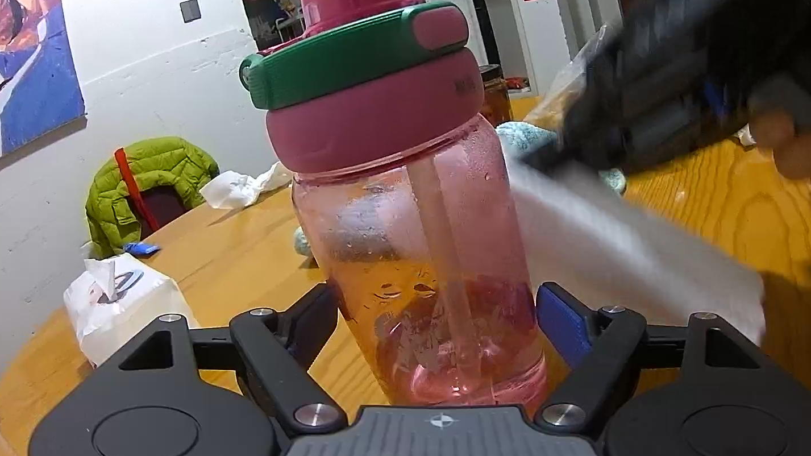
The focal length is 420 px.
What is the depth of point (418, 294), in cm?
11.2
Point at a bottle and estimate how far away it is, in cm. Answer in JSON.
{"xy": [402, 191], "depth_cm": 10.3}
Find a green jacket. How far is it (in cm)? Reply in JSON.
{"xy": [165, 161], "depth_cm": 128.4}
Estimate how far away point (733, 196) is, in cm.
27.2
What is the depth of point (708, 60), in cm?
12.2
